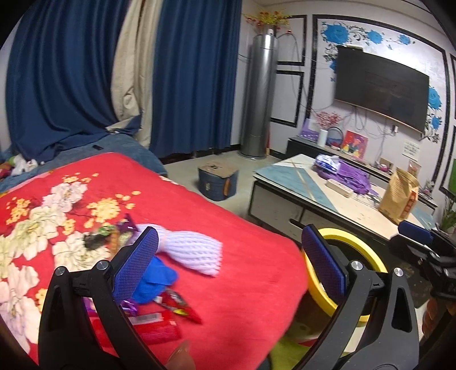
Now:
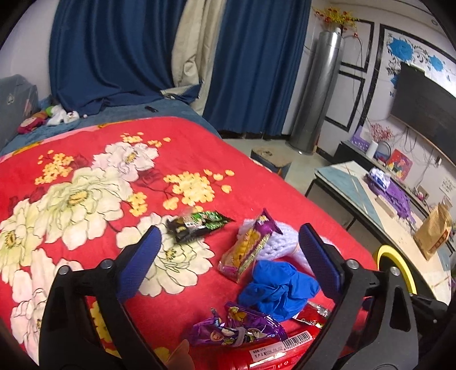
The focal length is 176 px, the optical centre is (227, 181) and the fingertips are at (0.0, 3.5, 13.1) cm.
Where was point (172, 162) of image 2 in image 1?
[95, 192]
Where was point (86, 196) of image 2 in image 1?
[37, 226]
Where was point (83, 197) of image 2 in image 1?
[35, 227]
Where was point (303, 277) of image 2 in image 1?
[158, 266]
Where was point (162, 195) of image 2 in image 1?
[83, 218]
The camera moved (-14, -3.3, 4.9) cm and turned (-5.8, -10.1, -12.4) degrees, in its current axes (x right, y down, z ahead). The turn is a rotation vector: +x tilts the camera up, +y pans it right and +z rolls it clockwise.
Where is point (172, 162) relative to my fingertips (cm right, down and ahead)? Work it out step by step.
In image 1: (95, 192)
Lens distortion: too large to triangulate
Estimated depth ~ 32.7 cm
Right of the camera ~ -10.7 cm
Down from the camera ~ -3.7 cm
From the fingertips = (right, down, depth) - fingertips = (-10.7, -3.7, 32.7) - (0.0, 3.5, 13.1) = (-10.7, -7.2, 19.6) cm
Between the fingers? no
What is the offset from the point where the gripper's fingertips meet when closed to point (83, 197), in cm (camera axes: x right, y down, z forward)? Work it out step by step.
In image 1: (35, 227)
Lens distortion: too large to triangulate
Estimated depth ~ 18.9 cm
Right of the camera ~ -21.0 cm
Down from the camera ~ 2.4 cm
From the fingertips = (right, down, depth) - fingertips = (-21.0, 2.4, 18.9) - (0.0, 3.5, 13.1) = (-21.0, -1.1, 5.8) cm
Between the fingers? no
